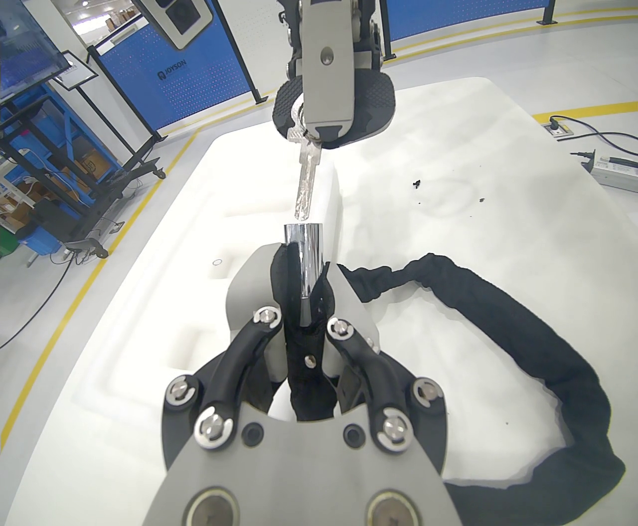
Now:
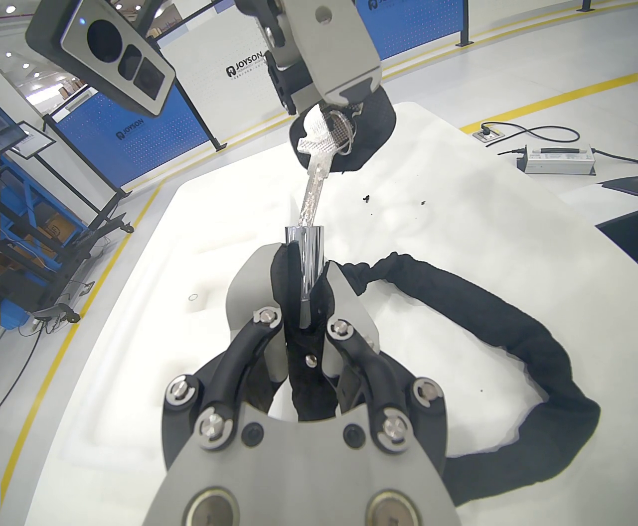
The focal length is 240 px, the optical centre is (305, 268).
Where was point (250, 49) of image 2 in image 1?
out of view
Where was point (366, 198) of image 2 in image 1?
[416, 183]
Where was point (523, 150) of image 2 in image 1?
[591, 155]
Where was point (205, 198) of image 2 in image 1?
[240, 156]
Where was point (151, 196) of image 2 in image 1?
[185, 143]
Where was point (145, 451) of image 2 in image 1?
[155, 409]
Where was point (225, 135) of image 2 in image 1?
[267, 88]
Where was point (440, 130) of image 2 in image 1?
[513, 117]
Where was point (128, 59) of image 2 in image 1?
out of view
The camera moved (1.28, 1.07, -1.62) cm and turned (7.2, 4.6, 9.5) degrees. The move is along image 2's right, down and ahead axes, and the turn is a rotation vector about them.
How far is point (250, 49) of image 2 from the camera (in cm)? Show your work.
Same point in image 1: out of view, so can't triangulate
Estimated depth ~ 229.8 cm
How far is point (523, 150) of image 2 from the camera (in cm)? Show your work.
Same point in image 1: (591, 155)
Lens distortion: too large to triangulate
Estimated depth ~ 105.1 cm
